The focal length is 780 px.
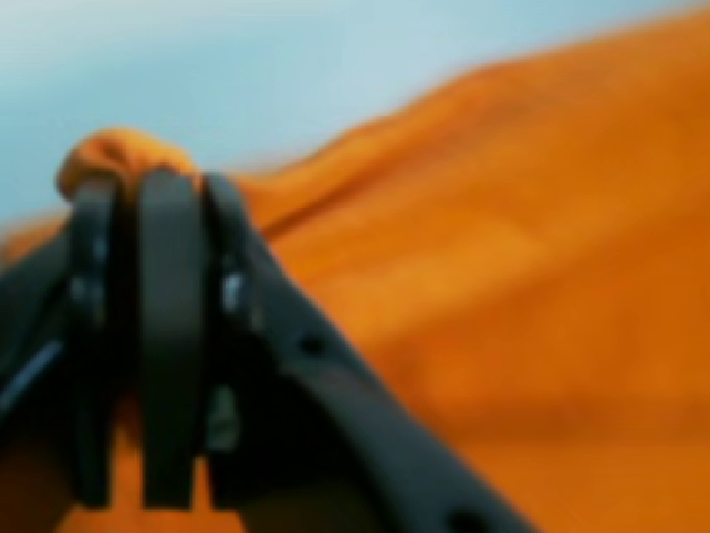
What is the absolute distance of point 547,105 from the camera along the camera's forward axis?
201 mm

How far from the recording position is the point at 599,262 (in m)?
0.203

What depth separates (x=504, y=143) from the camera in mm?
197

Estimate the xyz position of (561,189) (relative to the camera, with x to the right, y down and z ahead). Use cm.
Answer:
(4.5, -1.8, 20.0)

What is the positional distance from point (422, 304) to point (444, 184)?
0.028 m

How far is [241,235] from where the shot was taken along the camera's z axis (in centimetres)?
10.2

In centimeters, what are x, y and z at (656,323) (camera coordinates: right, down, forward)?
(6.8, 1.3, 20.7)

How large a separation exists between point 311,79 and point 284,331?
127 mm

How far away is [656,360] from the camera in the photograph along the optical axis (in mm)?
207

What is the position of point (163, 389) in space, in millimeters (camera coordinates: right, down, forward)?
(-23, 15, 93)

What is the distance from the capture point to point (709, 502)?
210mm

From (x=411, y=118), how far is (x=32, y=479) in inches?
5.49

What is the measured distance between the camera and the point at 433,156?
19.4 centimetres

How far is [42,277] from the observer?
3.49 inches

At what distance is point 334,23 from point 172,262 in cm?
12.4

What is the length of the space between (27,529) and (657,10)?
0.652 feet

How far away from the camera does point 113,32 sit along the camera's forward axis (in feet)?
0.628
